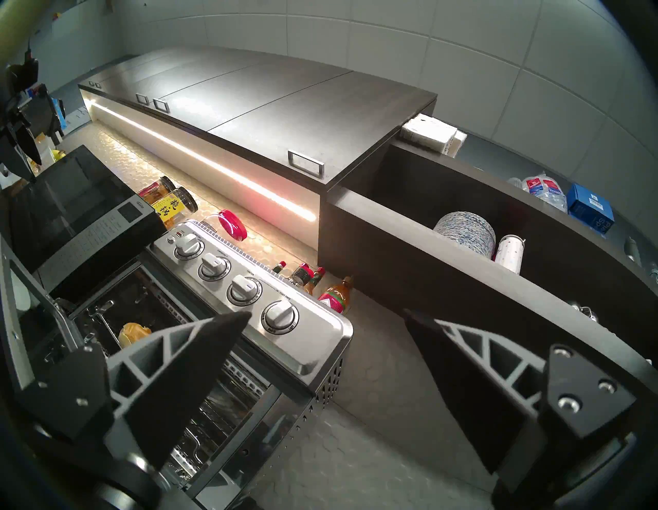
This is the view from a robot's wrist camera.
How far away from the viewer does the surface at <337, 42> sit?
approx. 1738mm

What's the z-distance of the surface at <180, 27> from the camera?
approx. 2436mm

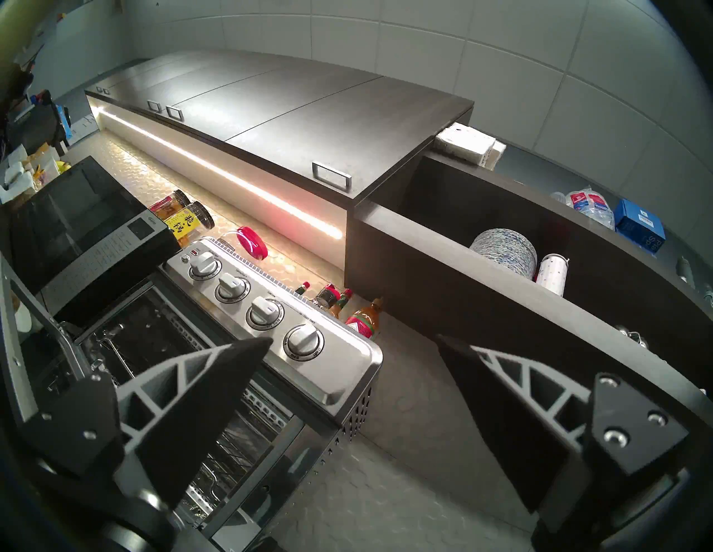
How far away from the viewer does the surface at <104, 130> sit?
approx. 1620mm

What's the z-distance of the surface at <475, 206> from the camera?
approx. 825mm

